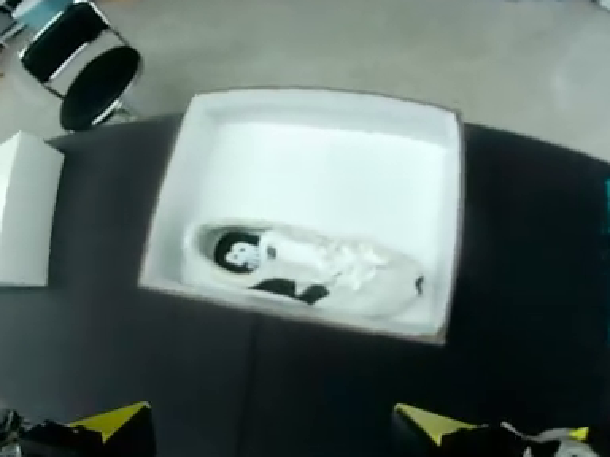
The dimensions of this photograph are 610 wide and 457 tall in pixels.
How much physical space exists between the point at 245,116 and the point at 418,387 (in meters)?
0.479

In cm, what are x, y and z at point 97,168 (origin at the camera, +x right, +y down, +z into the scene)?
(-41.0, -13.7, 57.9)

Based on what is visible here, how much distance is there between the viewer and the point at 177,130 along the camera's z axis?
0.561 m

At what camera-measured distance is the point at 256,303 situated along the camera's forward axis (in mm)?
378

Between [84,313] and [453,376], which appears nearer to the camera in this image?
[453,376]

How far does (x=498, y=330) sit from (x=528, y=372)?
3.37 inches

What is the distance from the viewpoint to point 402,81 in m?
1.353

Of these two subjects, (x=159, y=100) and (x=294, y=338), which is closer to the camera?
(x=294, y=338)

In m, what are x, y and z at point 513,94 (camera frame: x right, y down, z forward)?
(0.973, -0.666, 1.262)

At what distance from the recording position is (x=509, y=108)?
124.7 cm

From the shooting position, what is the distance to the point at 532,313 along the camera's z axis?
1.311ft

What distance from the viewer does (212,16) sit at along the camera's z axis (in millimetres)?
1676

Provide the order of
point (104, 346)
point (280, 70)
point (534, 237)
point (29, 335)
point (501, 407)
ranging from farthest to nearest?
1. point (280, 70)
2. point (29, 335)
3. point (104, 346)
4. point (534, 237)
5. point (501, 407)

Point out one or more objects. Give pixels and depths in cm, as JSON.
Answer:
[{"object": "white shoebox", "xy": [321, 156], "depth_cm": 50.1}]

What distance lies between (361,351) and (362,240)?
152mm

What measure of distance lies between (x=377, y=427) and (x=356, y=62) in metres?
1.471

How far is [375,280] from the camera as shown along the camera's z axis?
0.371 meters

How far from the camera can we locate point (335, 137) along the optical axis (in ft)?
1.658
